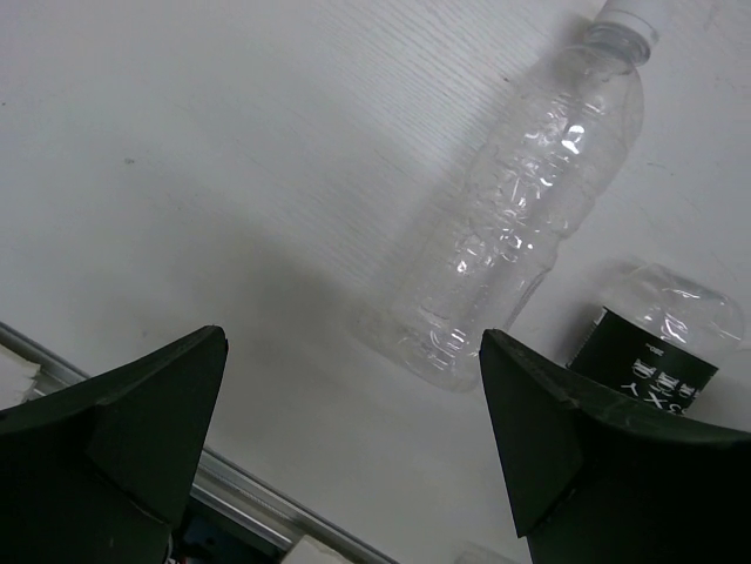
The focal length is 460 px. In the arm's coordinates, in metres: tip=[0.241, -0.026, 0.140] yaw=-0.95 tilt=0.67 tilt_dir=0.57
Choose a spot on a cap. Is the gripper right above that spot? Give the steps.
Cap: pixel (645, 20)
Going straight down, the gripper lands at: (350, 268)
Offset right in the image ≈ 0.156 m
Offset up in the image ≈ 0.136 m
Image right, in the arm's axes = (cos(yaw), sin(yaw)) = (cos(-0.95), sin(-0.95)) = (0.582, -0.813)
Image up, in the arm's axes = (-sin(yaw), cos(yaw)) = (0.813, 0.582)
Move = offset right * image right + offset up * image up = 0.156 * (0.582, -0.813) + 0.136 * (0.813, 0.582) = (0.201, -0.048) m
Target = tip + move = (0.241, -0.026) + (0.201, -0.048) = (0.442, -0.074) m
Length of the move = sqrt(0.201^2 + (-0.048)^2) = 0.207 m
Lined up (within 0.02 m)? 0.207 >= 0.02, so no
